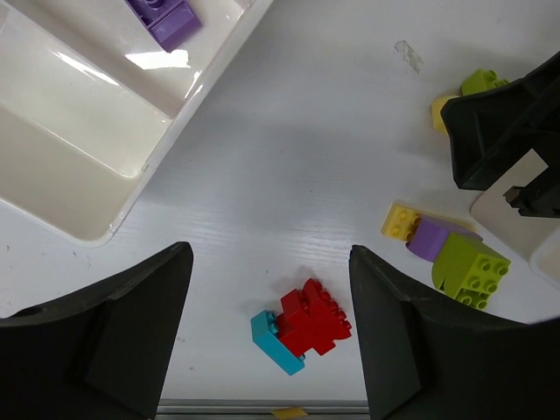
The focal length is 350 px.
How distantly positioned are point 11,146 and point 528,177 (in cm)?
39.7

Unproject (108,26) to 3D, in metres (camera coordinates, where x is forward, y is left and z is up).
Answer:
(0.237, 0.120, 0.130)

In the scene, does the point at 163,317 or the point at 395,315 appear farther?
the point at 163,317

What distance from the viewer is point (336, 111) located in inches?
11.30

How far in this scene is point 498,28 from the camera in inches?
11.06

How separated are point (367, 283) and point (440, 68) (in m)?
0.25

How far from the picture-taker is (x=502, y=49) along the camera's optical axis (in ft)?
0.94

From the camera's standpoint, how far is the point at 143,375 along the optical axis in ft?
0.33

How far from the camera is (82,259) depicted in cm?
30.2

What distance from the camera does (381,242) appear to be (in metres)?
0.34

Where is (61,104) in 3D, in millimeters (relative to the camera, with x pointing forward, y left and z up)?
(252, 162, 81)

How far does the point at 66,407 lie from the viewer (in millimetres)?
71

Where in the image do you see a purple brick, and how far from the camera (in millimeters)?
(164,17), 224 millimeters

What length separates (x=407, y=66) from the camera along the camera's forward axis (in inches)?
11.09

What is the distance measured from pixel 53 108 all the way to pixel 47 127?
1.6 cm

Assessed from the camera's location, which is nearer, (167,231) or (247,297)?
(167,231)

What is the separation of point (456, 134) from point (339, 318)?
0.20 meters

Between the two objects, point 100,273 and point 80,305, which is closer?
point 80,305
